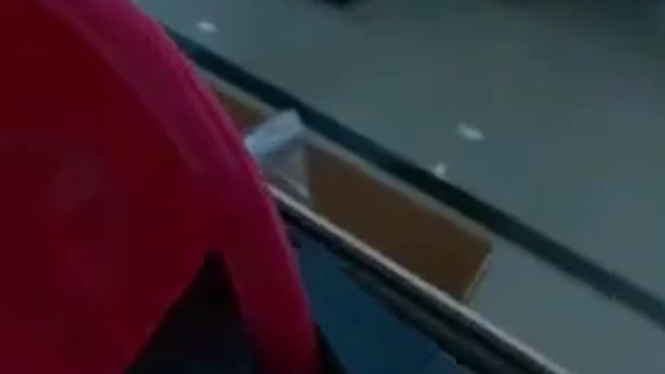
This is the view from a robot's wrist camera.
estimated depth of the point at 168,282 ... 0.12 m.
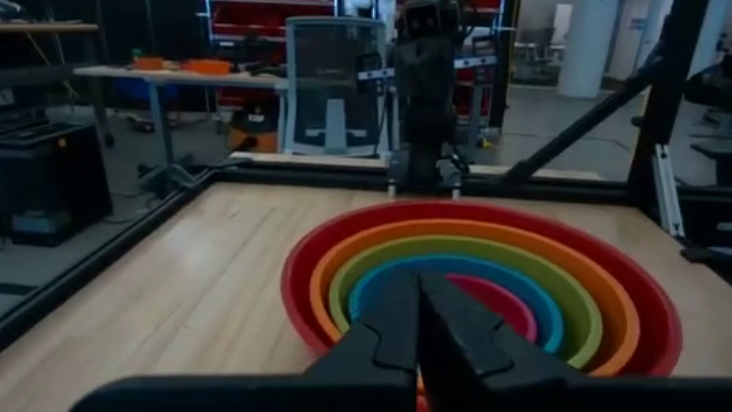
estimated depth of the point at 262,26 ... 3.59 m.
